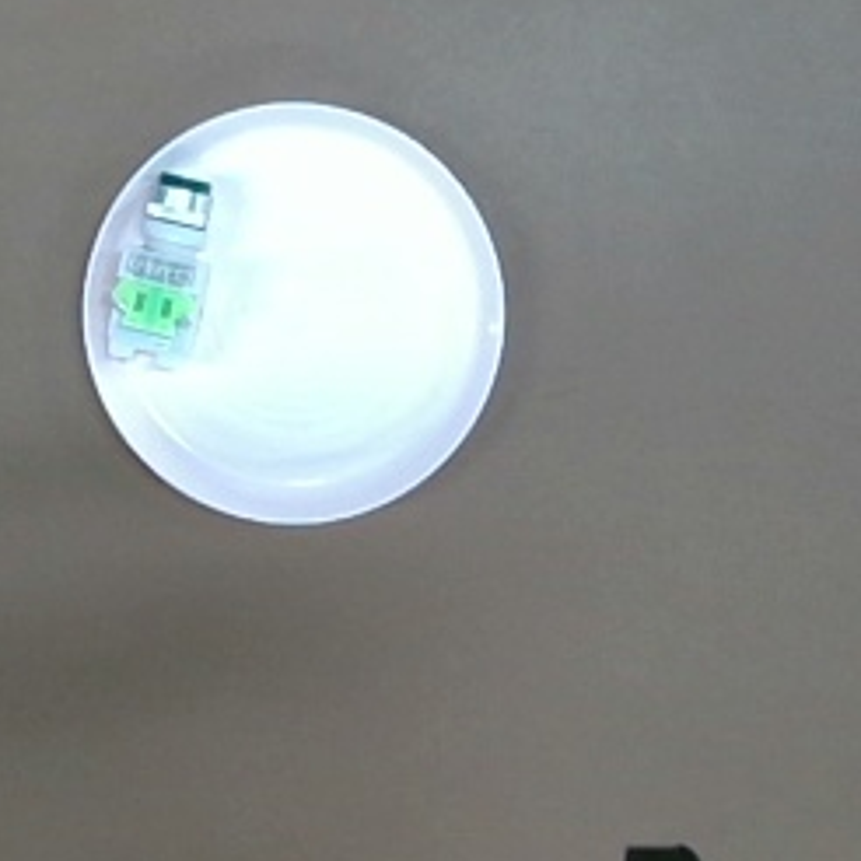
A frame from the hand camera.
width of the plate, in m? about 0.182 meters
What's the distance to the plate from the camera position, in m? about 0.603 meters
